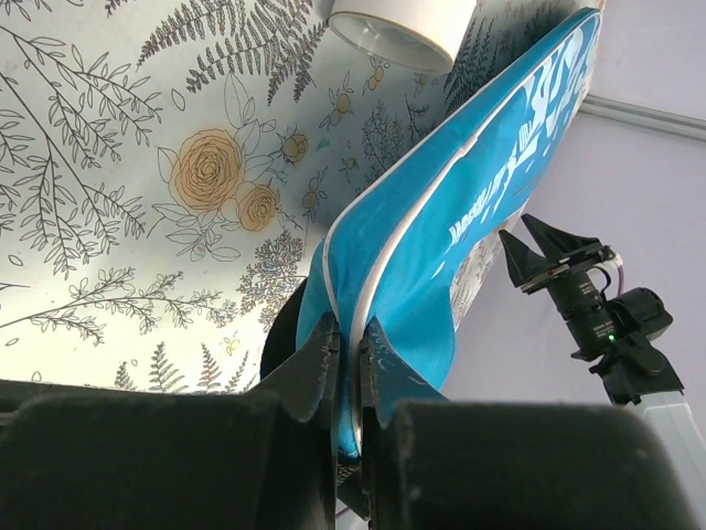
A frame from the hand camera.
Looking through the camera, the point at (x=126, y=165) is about 167 millimeters away.
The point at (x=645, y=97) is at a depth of 785 millimeters.
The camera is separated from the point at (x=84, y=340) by 183 millimeters.
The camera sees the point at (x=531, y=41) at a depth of 464 millimeters.
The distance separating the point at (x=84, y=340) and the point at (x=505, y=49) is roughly 430 millimeters.
